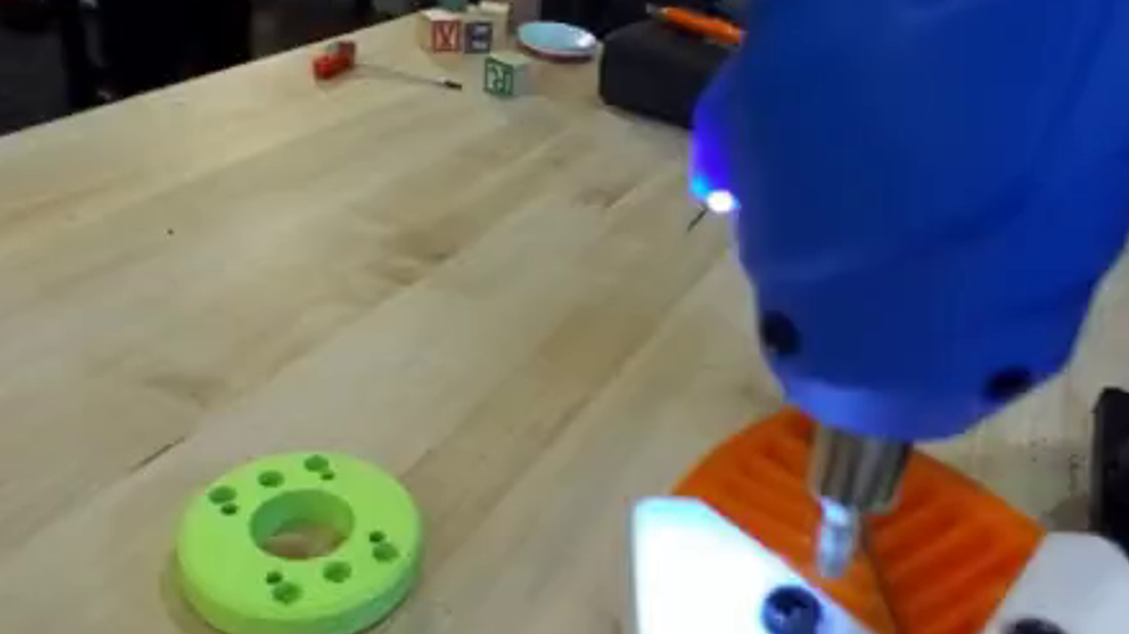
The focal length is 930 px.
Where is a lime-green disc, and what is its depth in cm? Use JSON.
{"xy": [301, 540], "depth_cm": 37.0}
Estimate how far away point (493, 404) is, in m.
0.468
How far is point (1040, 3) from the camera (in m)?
0.082
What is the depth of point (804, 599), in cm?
12.0
